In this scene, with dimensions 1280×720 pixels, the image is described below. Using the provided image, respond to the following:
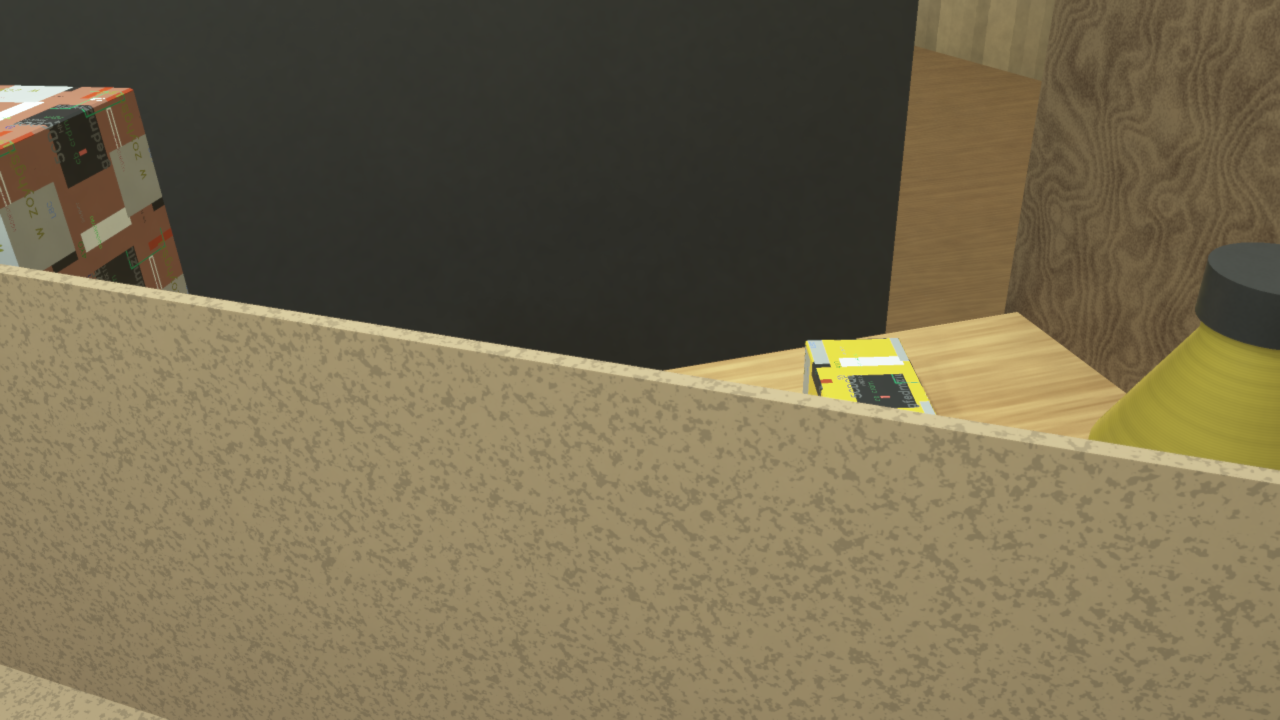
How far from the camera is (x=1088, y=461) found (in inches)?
7.39

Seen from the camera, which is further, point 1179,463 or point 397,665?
point 397,665

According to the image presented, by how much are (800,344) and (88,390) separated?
584 mm

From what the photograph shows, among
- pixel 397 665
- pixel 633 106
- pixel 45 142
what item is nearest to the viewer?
pixel 397 665

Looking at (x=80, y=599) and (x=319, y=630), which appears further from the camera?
(x=80, y=599)

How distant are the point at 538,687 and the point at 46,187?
0.216 meters

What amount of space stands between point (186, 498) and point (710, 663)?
154mm

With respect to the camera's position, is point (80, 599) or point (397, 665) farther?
point (80, 599)

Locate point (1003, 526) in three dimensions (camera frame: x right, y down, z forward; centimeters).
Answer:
(7.0, 3.2, 20.1)

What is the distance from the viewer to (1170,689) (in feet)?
0.672

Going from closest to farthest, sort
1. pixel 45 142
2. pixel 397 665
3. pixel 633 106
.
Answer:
pixel 397 665 → pixel 45 142 → pixel 633 106

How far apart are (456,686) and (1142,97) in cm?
40.2

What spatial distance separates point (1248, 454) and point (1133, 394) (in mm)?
33

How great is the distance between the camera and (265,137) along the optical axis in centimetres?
61.9

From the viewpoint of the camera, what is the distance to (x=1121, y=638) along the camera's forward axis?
203mm

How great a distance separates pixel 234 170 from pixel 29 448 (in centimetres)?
35.3

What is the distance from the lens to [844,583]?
221 mm

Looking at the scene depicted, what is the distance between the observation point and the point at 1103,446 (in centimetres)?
18.9

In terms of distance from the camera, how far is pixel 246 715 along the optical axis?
334 millimetres

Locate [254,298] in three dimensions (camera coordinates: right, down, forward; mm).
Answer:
(-247, -39, 664)

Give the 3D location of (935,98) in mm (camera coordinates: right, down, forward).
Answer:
(1128, -998, 3949)

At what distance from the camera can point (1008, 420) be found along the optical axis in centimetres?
50.3

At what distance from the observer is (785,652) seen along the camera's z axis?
9.32 inches
